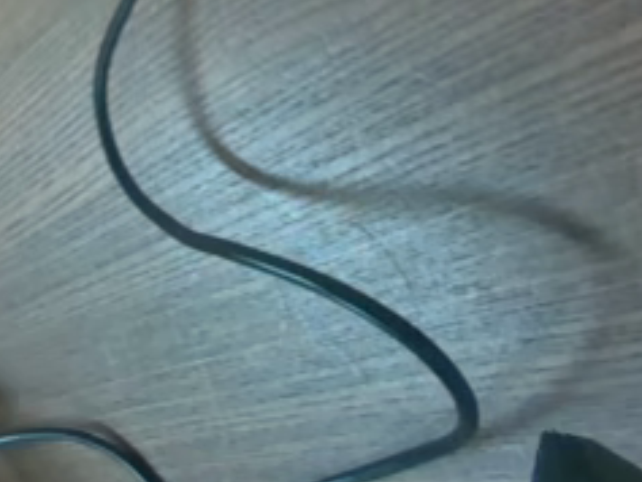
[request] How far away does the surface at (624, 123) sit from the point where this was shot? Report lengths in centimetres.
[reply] 14.9cm
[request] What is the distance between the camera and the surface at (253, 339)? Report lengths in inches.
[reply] 8.2in
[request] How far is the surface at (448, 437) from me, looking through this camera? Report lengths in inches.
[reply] 6.8in
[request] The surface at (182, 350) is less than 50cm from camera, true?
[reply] yes
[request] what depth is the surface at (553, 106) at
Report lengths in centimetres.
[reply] 15.5cm
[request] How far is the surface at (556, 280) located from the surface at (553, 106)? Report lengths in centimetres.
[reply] 3.0cm
